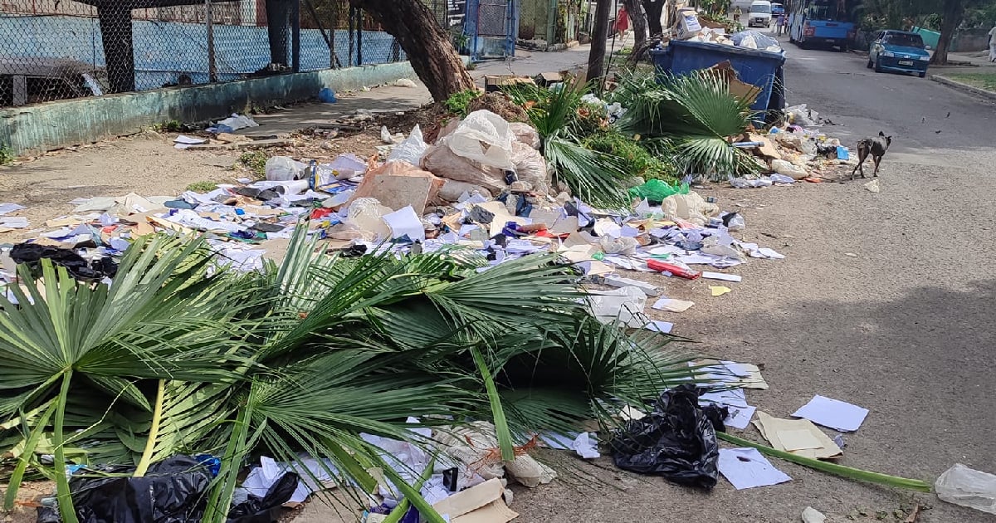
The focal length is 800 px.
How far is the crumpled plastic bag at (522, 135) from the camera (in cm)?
768.8
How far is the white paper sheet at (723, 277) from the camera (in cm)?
571.9
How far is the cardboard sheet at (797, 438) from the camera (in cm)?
345.3
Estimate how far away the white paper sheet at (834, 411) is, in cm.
368.9
